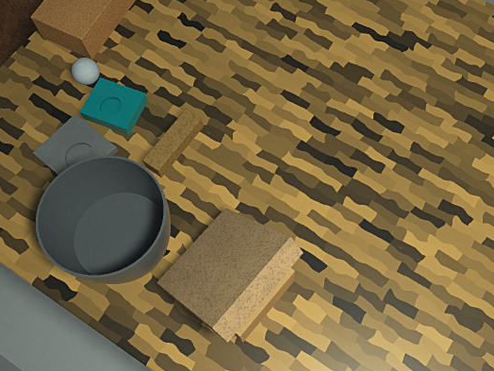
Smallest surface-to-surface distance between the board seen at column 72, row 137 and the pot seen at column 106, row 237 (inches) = 1.2
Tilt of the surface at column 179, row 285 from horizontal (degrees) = 41
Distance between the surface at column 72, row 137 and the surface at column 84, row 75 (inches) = 4.0
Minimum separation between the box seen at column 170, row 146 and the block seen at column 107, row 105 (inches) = 2.3
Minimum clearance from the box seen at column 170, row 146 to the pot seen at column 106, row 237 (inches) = 1.2
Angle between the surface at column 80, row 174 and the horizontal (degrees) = 86
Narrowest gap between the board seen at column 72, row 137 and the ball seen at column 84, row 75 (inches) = 2.0
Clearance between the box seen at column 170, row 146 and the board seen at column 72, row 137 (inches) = 2.1
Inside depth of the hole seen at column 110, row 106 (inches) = 0.3
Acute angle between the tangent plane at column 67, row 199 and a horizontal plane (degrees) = 82
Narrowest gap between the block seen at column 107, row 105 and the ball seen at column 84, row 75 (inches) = 0.2
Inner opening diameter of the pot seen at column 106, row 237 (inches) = 6.3
